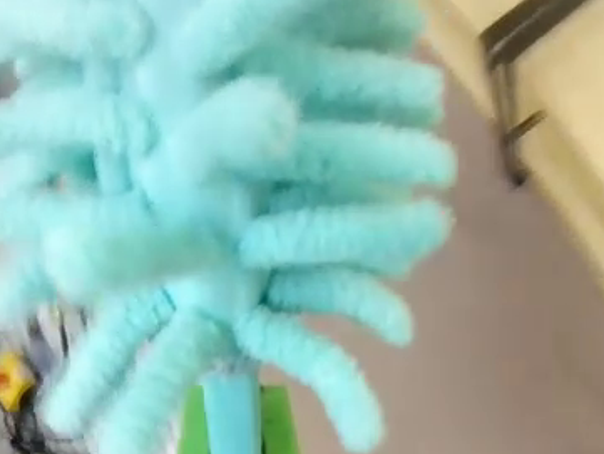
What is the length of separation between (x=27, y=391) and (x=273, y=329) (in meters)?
1.10

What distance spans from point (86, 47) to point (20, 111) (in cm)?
1.6

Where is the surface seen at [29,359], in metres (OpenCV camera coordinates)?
(-0.514, 0.249, 1.040)

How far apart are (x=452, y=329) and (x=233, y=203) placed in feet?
1.97

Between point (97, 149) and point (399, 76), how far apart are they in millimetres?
50

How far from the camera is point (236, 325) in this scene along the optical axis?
0.10 meters

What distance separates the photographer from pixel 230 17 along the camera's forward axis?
7.8 cm

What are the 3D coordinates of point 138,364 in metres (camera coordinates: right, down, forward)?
(-0.026, 0.022, 0.093)

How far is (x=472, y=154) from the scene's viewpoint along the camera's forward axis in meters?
0.66

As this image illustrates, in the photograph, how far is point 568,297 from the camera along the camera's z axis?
608 mm

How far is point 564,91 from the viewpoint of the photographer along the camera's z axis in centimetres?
31.1

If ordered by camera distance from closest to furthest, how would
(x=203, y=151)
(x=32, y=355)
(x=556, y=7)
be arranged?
(x=203, y=151) < (x=556, y=7) < (x=32, y=355)

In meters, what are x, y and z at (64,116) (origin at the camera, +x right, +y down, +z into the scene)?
(-0.036, -0.017, 0.087)

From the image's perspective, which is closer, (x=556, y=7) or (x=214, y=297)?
(x=214, y=297)

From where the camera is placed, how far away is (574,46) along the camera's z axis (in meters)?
0.31

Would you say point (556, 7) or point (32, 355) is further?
point (32, 355)

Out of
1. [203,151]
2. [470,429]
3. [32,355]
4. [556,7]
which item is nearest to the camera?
[203,151]

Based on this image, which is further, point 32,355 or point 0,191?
point 32,355

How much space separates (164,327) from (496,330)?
0.59 metres

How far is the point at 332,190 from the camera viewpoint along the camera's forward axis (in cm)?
9.8

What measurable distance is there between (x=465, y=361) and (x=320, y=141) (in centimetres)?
59.9

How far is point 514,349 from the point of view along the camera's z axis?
62.3 centimetres

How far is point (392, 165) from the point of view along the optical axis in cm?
9.6
